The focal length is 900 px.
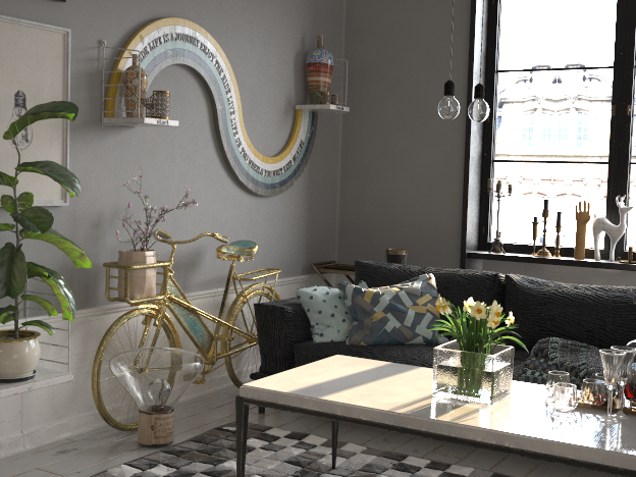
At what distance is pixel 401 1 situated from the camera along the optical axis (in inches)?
239

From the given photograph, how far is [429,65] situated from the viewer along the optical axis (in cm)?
598

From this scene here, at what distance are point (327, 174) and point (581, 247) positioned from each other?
1754mm

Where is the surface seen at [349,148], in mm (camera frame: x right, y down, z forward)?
(217, -631, 6309)

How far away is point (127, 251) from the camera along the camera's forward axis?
14.0ft

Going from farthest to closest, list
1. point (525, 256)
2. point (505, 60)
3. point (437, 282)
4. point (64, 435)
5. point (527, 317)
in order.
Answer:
point (505, 60), point (525, 256), point (437, 282), point (527, 317), point (64, 435)

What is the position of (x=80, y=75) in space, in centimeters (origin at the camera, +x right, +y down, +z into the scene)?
(-111, -76, 418)

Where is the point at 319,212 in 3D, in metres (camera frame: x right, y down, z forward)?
(0.01, -0.18, 6.16)

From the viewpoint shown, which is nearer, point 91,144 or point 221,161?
point 91,144

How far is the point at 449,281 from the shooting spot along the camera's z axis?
480cm

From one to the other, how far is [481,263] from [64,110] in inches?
134

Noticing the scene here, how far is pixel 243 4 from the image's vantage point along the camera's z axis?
5253 mm

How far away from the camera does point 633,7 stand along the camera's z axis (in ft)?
18.0

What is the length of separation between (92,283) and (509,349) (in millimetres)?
2121

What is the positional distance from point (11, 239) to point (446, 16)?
129 inches

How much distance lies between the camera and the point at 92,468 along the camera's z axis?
381cm

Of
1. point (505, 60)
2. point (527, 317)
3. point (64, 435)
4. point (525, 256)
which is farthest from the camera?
point (505, 60)

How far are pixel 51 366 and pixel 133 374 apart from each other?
0.45 meters

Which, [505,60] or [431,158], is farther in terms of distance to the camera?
[505,60]

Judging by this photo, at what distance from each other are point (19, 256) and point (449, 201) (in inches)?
124

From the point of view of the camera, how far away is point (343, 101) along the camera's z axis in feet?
20.7

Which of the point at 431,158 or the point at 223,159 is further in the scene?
the point at 431,158

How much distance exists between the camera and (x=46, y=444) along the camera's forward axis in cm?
410
